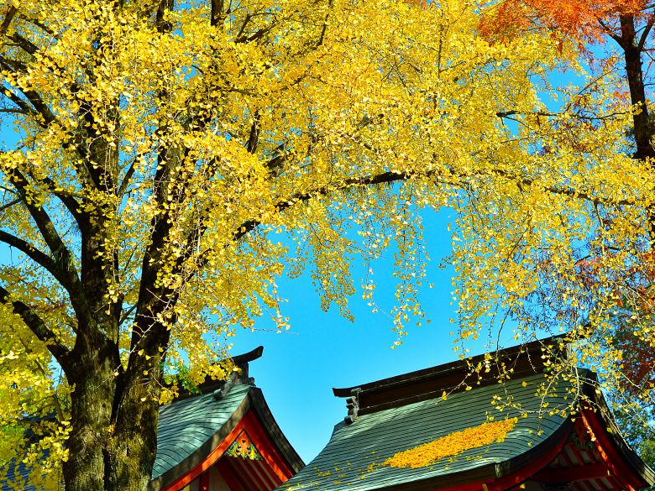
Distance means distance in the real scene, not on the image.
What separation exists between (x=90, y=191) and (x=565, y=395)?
8001 millimetres

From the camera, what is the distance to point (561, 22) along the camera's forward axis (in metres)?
12.1

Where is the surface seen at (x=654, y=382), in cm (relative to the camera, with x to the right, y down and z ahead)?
(620, 259, 1373)

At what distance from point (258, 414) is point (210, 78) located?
8198 mm

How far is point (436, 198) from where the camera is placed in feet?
32.2

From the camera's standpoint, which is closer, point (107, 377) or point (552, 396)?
point (107, 377)

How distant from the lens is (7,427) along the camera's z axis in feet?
56.3

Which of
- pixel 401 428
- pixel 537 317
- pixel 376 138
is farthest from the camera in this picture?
pixel 401 428

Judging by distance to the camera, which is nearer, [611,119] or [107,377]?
[107,377]

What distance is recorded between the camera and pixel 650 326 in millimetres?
9964

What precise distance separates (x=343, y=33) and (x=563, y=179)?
3865 millimetres

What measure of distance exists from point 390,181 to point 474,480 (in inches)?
172

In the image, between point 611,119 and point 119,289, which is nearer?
point 119,289

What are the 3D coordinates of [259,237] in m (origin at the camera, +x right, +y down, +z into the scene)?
(-0.87, -0.10, 9.65)

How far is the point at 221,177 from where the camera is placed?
8.95 m

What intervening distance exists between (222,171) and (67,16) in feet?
7.89

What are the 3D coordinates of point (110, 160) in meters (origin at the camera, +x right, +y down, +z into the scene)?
(-2.89, -1.14, 10.06)

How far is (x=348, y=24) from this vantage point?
9268mm

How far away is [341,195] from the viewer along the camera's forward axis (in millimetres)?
10991

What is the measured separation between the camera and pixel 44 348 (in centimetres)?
1151

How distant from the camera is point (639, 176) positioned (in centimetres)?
1001

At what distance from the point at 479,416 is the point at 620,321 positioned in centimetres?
873

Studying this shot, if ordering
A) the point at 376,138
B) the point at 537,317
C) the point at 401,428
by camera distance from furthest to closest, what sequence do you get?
the point at 401,428, the point at 537,317, the point at 376,138
